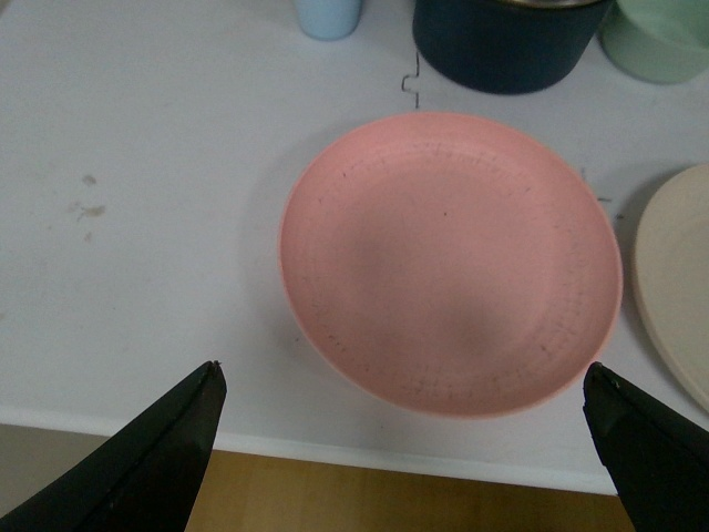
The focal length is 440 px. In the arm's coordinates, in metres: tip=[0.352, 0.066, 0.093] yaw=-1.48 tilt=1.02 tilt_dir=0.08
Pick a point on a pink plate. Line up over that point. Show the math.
Pink plate: pixel (451, 259)
Spot straight below the gripper: (356, 456)
Offset right in the picture ~ 0.067 m
Offset up in the picture ~ 0.132 m
Picture right, in the arm's axes = (cos(yaw), sin(yaw)) = (cos(-1.48), sin(-1.48)) = (0.091, -0.996)
Picture up, in the arm's axes = (-sin(yaw), cos(yaw)) = (0.996, 0.091)
Move = offset right * picture right + offset up * picture up = 0.067 * (0.091, -0.996) + 0.132 * (0.996, 0.091) = (0.138, -0.055) m
New position = tip + move = (0.352, 0.066) + (0.138, -0.055) = (0.490, 0.011) m
Distance to move = sqrt(0.138**2 + (-0.055)**2) = 0.149 m
Lined up to begin with (within 0.02 m)? 0.149 >= 0.02, so no
